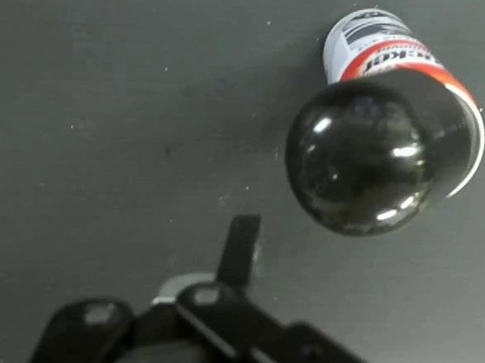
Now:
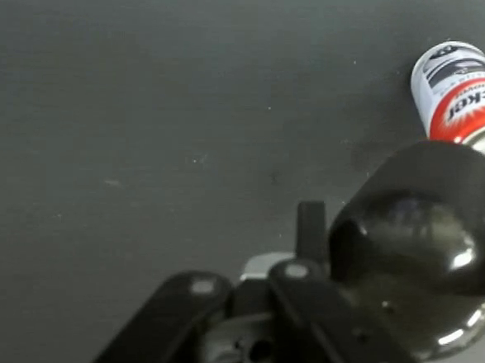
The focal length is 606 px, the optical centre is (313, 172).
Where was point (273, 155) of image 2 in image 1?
[168, 126]
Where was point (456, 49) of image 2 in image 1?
[382, 15]
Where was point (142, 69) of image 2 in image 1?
[10, 9]
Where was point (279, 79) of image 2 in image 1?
[178, 35]
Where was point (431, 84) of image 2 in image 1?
[349, 41]
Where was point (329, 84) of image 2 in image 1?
[236, 46]
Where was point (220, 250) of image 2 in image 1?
[100, 235]
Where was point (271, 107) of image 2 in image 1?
[167, 68]
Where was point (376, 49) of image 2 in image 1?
[292, 9]
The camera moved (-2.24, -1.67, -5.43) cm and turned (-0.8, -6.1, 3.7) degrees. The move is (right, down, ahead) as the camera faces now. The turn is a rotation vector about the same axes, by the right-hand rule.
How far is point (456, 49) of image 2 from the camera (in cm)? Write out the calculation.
Same point in image 1: (382, 15)
Lens distortion: small
Corrected for the turn = (382, 15) rotated by (0.8, 6.1, -3.7) degrees = (438, -3)
Disparity in y = -3 - 49 = -52 px
Pixels from centre = -3 - 172 = -175 px
Depth = (focal length * move down - pixels from centre * move ahead) / disparity = (606 * (-1.67) - (-175) * (-5.43)) / (-52) = (-1012.02 - 950.25) / (-52) = -1962.27 / (-52) = 37.7 cm
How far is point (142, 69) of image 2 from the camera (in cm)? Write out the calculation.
Same point in image 1: (10, 9)
Lens distortion: small
Corrected for the turn = (10, 9) rotated by (0.8, 6.1, -3.7) degrees = (76, 25)
Disparity in x = 76 - 142 = -66 px
Pixels from centre = 76 - 313 = -237 px
Depth = (focal length * move right - pixels from centre * move ahead) / disparity = (606 * (-2.24) - (-237) * (-5.43)) / (-66) = (-1357.44 - 1286.91) / (-66) = -2644.35 / (-66) = 40.1 cm
